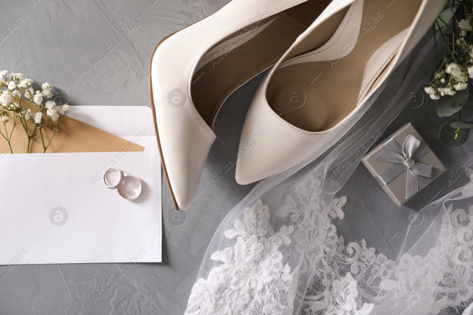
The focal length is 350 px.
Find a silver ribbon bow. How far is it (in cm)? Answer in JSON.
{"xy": [405, 163], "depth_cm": 30.0}
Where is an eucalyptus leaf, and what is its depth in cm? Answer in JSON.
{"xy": [452, 103], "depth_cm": 27.7}
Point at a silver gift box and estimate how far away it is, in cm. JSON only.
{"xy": [403, 163], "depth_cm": 30.2}
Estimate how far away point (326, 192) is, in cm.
31.2
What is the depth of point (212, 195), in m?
0.33
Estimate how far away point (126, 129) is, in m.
0.32
